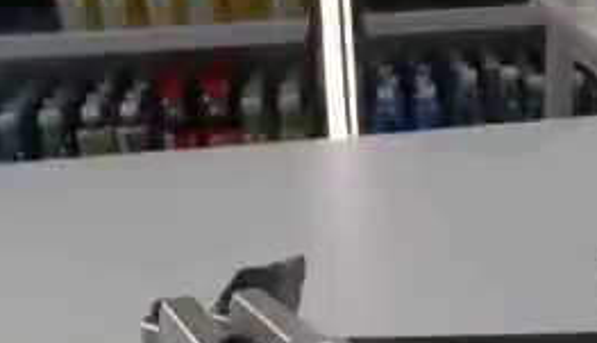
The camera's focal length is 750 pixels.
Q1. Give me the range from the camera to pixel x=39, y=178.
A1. Pixel x=39, y=178 sits about 64.3 cm away.

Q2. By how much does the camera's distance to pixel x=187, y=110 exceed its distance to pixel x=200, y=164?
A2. Around 81.6 cm deeper.

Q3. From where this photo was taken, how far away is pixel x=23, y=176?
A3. The camera is 65.1 cm from pixel x=23, y=176.

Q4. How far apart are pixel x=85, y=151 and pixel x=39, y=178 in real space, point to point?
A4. approx 83.4 cm

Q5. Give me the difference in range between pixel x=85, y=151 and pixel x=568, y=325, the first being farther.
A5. Close to 105.7 cm.

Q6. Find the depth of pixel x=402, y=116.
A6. Approximately 143.5 cm.

